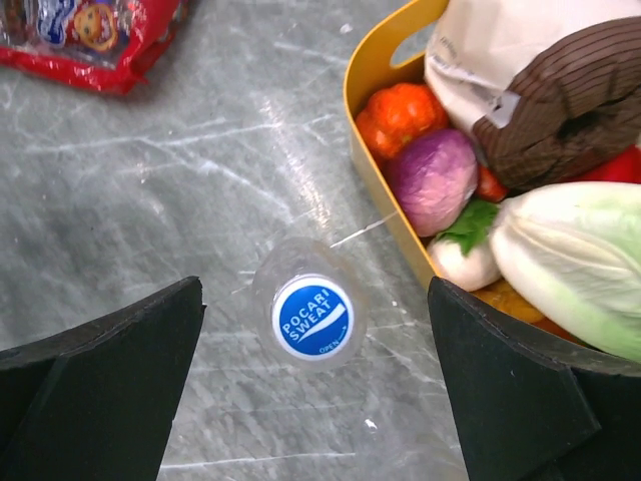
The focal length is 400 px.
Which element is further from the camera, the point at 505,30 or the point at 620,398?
the point at 505,30

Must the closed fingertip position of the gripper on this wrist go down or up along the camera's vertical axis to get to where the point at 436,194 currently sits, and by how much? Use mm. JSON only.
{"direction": "up", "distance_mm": 45}

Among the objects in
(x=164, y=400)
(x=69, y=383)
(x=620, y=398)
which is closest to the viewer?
(x=620, y=398)

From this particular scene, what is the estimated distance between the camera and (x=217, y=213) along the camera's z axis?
1.149 feet

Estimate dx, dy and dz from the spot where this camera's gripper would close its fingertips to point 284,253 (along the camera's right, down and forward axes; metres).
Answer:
(-0.032, -0.005, 0.197)

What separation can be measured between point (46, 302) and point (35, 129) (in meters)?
0.157

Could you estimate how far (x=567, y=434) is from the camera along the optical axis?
62mm

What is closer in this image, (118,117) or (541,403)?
(541,403)

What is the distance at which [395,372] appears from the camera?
1.112 feet

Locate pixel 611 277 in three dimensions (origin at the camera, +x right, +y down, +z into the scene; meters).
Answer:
(0.149, 0.020, 0.205)

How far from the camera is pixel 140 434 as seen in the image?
0.334 ft

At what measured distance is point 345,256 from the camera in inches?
13.69

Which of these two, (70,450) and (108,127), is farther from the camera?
(108,127)

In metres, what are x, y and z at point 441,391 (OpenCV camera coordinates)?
(0.098, 0.132, 0.338)

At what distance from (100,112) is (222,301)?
207 millimetres

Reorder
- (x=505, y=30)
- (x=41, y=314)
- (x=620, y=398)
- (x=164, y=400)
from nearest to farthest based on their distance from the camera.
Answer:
(x=620, y=398)
(x=164, y=400)
(x=505, y=30)
(x=41, y=314)

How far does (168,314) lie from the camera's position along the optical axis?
119mm

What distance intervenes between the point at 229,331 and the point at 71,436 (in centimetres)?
27.1

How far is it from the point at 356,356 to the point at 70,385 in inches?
11.21

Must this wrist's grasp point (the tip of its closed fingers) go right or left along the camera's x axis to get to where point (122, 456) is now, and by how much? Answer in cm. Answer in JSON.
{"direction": "left", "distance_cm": 4.4}

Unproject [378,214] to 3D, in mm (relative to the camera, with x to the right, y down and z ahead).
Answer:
(45, -21, 351)

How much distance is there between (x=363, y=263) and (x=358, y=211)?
4.6cm

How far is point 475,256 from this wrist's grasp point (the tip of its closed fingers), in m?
0.155

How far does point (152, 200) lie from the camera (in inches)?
13.80

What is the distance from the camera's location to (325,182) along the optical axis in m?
0.354

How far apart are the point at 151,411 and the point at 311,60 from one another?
0.335m

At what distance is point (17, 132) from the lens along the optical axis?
0.355 m
